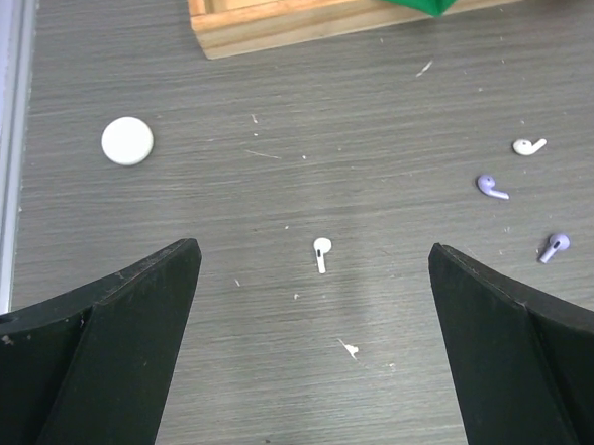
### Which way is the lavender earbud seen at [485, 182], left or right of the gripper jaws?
Relative to the end effector, the lavender earbud seen at [485, 182] falls on the right.

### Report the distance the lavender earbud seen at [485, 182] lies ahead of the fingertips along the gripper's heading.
The axial distance from the jaws to the lavender earbud seen at [485, 182] is 17.4 cm.

